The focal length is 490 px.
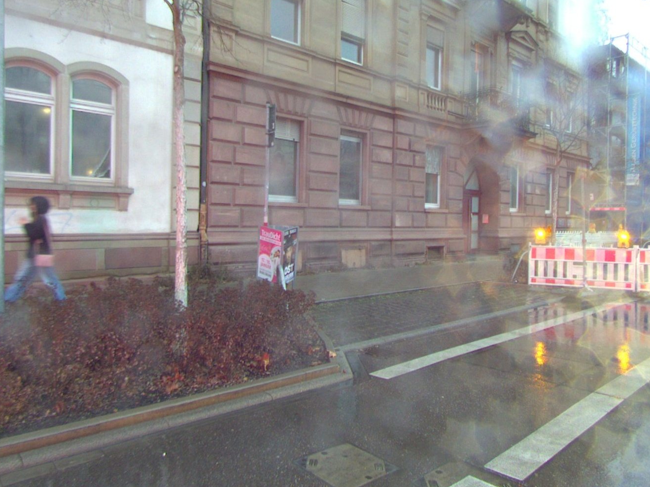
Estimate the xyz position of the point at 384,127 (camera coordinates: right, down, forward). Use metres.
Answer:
(1.66, -3.13, 13.66)

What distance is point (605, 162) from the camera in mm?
24954

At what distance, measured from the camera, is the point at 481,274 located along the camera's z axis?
12.9 m

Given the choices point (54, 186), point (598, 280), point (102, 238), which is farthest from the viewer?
point (598, 280)

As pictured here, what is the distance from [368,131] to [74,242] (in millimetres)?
8008

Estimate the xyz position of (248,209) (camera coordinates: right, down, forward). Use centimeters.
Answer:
(-168, -73, 1060)

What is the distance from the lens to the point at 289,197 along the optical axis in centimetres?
1169

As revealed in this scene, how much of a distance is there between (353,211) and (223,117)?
4.37 m

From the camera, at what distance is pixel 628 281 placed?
11.3 meters

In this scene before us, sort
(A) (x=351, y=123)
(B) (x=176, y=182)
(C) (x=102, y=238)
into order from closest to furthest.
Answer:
(C) (x=102, y=238)
(B) (x=176, y=182)
(A) (x=351, y=123)

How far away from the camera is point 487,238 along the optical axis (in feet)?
61.1

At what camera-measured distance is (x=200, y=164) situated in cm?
977

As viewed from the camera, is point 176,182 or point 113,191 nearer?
point 113,191

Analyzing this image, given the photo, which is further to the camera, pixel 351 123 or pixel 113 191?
pixel 351 123

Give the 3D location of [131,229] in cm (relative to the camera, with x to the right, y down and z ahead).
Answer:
(-363, -26, 898)

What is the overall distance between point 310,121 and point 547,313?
7033mm

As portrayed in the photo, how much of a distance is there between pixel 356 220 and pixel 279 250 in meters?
5.47

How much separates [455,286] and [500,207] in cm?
807

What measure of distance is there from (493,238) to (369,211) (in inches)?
280

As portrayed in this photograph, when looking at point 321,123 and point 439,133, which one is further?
point 439,133

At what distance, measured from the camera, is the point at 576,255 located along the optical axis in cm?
1165

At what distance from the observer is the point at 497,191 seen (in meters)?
18.3

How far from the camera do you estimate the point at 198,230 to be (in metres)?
9.90
